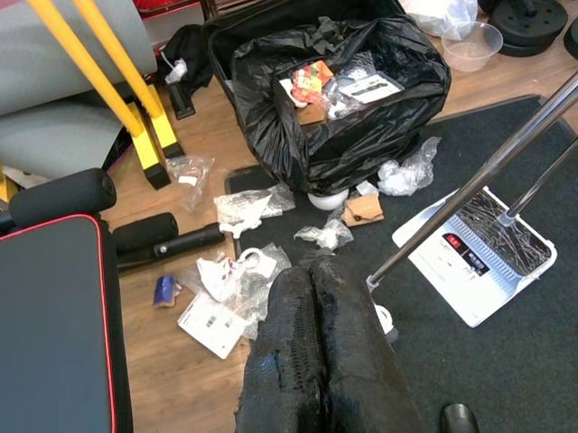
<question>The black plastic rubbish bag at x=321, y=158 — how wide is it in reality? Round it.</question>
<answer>49 centimeters</answer>
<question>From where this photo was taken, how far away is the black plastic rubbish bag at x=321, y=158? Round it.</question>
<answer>85 centimeters</answer>
